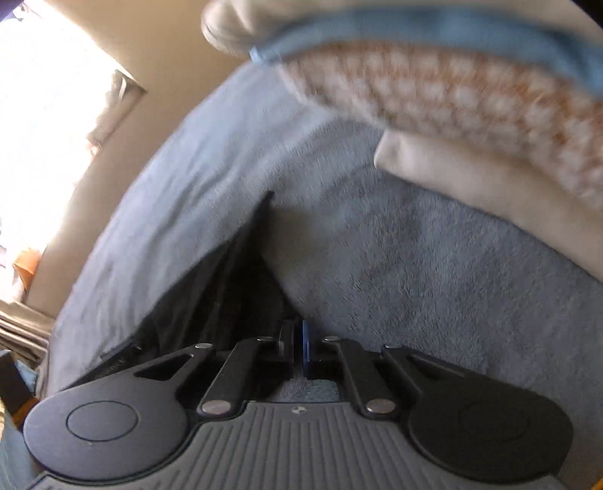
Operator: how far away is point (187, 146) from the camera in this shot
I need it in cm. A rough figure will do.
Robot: 43
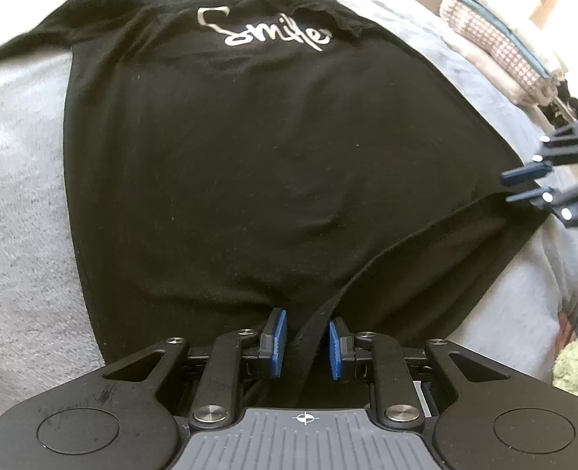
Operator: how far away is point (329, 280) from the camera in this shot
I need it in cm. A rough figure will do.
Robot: 18
